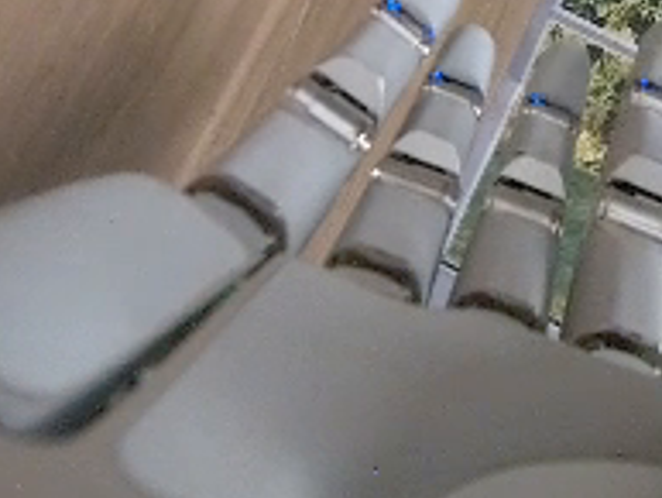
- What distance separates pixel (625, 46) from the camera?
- Roughly 534 mm from the viewpoint.
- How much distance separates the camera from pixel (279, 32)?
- I'd estimate 259 mm.
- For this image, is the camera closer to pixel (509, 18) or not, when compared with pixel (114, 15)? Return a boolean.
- false
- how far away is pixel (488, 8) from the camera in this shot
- Looks like 446 mm.
